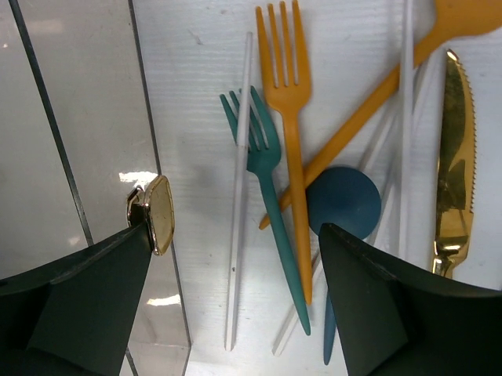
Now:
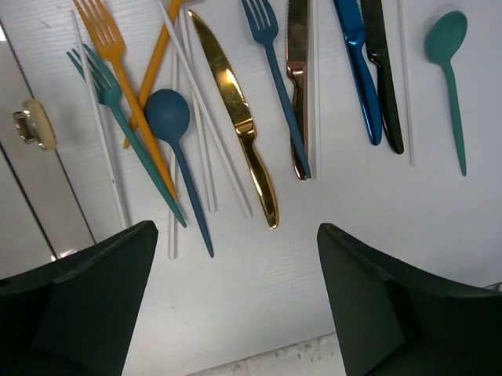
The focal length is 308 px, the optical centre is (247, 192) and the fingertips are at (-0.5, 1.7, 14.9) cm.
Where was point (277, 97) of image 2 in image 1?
out of view
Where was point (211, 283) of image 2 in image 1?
out of view
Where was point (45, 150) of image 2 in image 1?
[157, 254]
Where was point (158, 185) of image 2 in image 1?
[289, 277]
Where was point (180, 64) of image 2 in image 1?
[392, 136]
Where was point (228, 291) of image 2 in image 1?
out of view
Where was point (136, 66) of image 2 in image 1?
[319, 124]
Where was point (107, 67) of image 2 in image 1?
[273, 120]
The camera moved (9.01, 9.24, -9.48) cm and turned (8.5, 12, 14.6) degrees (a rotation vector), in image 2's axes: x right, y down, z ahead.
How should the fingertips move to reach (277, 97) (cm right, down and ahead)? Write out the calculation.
Same point in image 1: out of view, so can't triangulate
Depth ≈ 28.8 cm
Right of the camera = (x − centre x) × depth ÷ focal length = (277 − 247) × 28.8 ÷ 308 = 2.8 cm
Down from the camera = (y − centre y) × depth ÷ focal length = (97 − 192) × 28.8 ÷ 308 = -8.9 cm
Offset = (right, down, depth) − fingertips = (2.8, -8.9, 28.8) − (-0.5, 1.7, 14.9) = (3.3, -10.6, 13.9) cm
Between the fingers? no
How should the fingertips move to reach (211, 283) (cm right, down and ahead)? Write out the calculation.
Same point in image 1: out of view, so can't triangulate
Depth ≈ 34.5 cm
Right of the camera = (x − centre x) × depth ÷ focal length = (211 − 247) × 34.5 ÷ 308 = -4.0 cm
Down from the camera = (y − centre y) × depth ÷ focal length = (283 − 192) × 34.5 ÷ 308 = 10.2 cm
Offset = (right, down, depth) − fingertips = (-4.0, 10.2, 34.5) − (-0.5, 1.7, 14.9) = (-3.5, 8.5, 19.6) cm
Between the fingers? no
